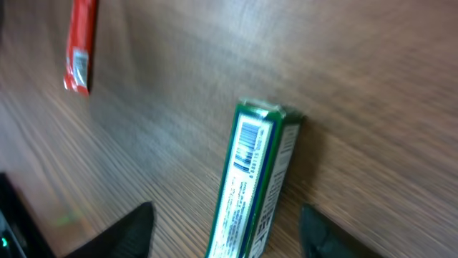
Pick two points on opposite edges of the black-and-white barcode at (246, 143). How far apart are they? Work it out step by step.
True span ≈ 2.3 cm
Opposite edges: (240, 170), (251, 124)
Apparent span = √((251 - 240)² + (170 - 124)²) = 47 px
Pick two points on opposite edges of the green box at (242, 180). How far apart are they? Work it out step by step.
True span ≈ 3.4 cm
Opposite edges: (221, 176), (280, 188)
Apparent span = √((280 - 221)² + (188 - 176)²) = 60 px
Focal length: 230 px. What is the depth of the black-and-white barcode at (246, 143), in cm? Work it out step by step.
Depth = focal length × true span / apparent span = 230 × 2.3 / 47 = 11.3 cm
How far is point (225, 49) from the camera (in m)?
0.15
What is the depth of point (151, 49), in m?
0.19
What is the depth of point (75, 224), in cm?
28.3
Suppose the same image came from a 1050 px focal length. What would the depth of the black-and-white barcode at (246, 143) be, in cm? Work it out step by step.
Depth = focal length × true span / apparent span = 1050 × 2.3 / 47 = 51.4 cm
